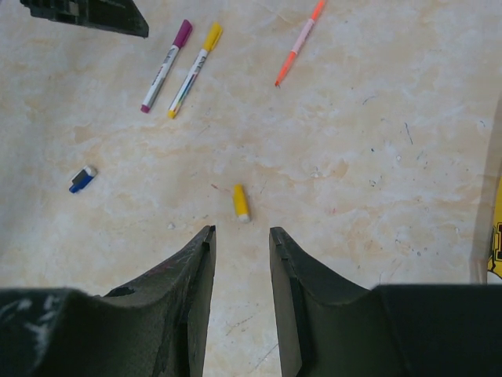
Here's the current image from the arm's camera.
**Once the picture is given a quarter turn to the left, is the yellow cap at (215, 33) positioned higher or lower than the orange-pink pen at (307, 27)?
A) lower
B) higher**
A)

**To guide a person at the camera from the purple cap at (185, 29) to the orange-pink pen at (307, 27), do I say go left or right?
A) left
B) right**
B)

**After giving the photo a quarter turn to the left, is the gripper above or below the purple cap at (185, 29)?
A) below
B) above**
B)

